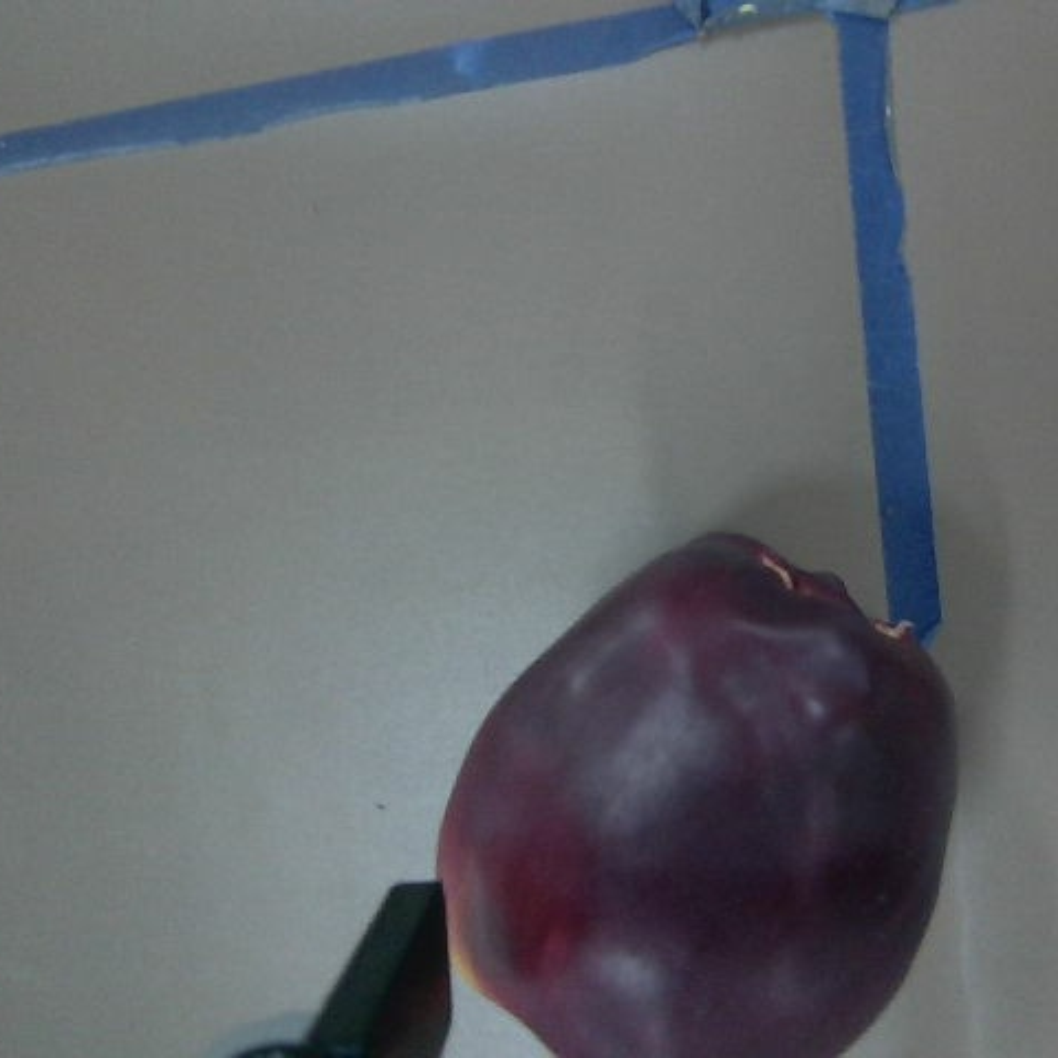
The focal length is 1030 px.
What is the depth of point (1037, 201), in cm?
18.6
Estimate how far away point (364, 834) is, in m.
0.216
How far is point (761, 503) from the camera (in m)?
0.197
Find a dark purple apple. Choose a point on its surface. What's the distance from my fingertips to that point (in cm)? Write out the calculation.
Where the fingertips would meet: pixel (752, 898), depth ≈ 16.0 cm
Dark purple apple: pixel (695, 838), depth ≈ 15.0 cm
Forward = object depth − fingertip depth = 15.0 − 16.0 = -1.0 cm
Right of the fingertips ≈ -0.9 cm
Down from the fingertips ≈ -1.2 cm
Distance = √(forward² + right² + down²) = √((-1.0)² + (-0.9)² + (-1.2)²) = 1.8 cm
